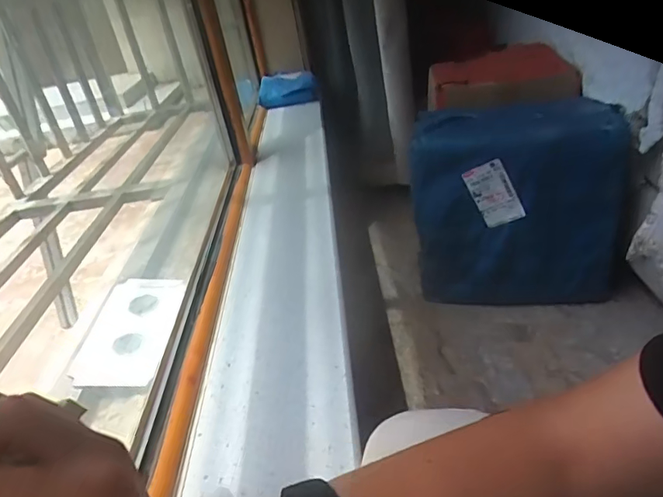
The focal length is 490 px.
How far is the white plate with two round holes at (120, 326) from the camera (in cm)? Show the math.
Opposite edges: (73, 385), (186, 284)
Actual size ≈ 18.5 cm
Size in the image = √((186 − 73)² + (385 − 284)²) = 152 px
Distance = focal length × actual size / size in the image = 490 × 18.5 / 152 = 59.6 cm
